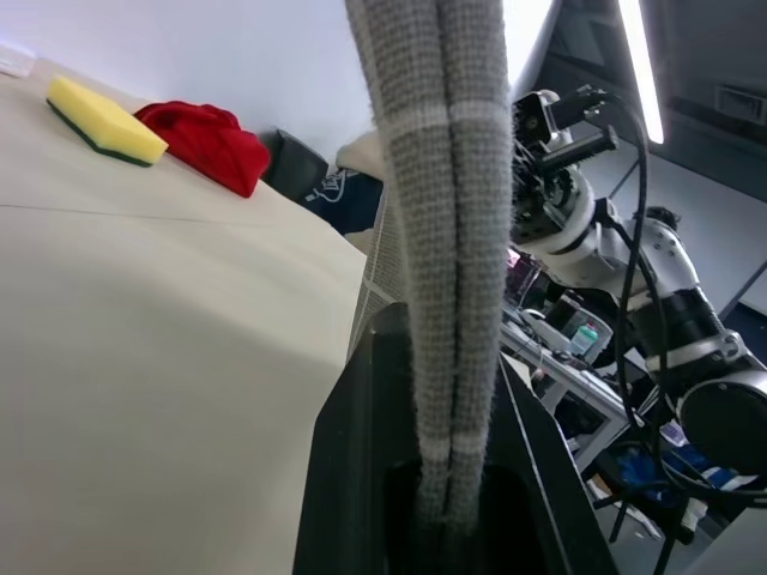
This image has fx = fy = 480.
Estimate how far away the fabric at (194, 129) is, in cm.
57.2
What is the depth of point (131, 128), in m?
0.436
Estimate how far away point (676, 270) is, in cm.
34.2
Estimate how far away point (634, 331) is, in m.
0.356
